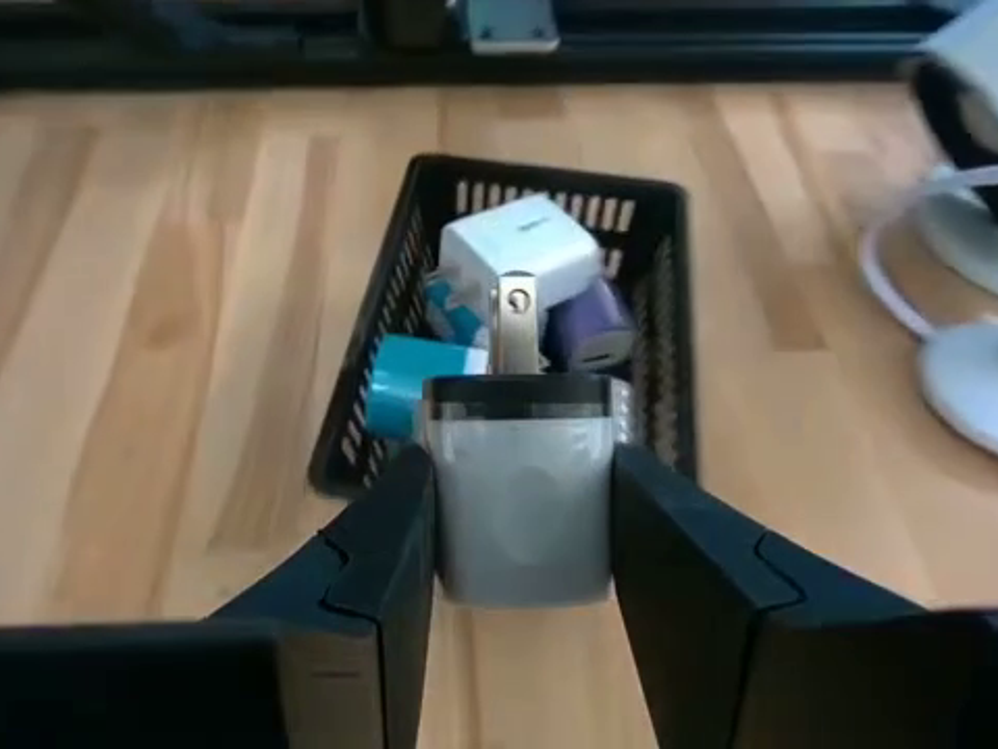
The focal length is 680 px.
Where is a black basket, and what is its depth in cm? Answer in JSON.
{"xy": [631, 209], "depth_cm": 27.8}
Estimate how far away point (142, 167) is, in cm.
35.5
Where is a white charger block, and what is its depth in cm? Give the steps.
Position in the image: (524, 238)
Edge pixels: (452, 281), (590, 236)
Span in the image = √((590 - 452)² + (281 - 236)²) = 145 px
True span ≈ 5.3 cm
Depth = focal length · true span / span in the image = 680 · 5.3 / 145 = 24.9 cm
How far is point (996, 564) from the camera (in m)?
0.23
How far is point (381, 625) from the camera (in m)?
0.06
